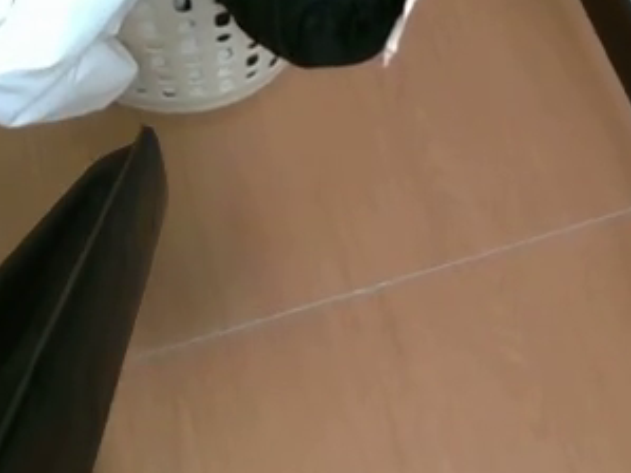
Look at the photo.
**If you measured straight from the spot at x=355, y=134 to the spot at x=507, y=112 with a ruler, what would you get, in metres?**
Roughly 0.202 m.

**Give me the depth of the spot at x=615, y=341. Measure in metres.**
Maybe 0.782 m.

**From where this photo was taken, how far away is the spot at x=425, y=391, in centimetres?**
Maybe 75.6 cm.

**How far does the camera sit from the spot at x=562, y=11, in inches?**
Roughly 36.1 in from the viewpoint.

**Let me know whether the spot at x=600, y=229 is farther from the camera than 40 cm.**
Yes

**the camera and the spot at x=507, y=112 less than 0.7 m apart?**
No

